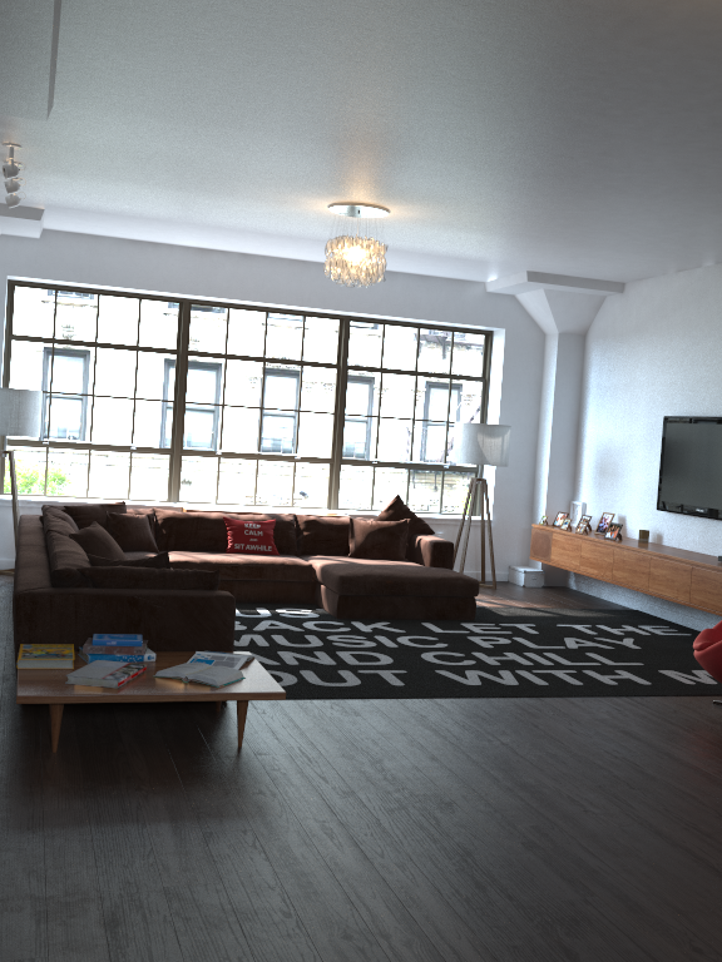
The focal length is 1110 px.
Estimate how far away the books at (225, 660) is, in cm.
536.4
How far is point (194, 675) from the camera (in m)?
4.97
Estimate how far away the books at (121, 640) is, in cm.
526.2
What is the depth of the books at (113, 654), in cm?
526.3
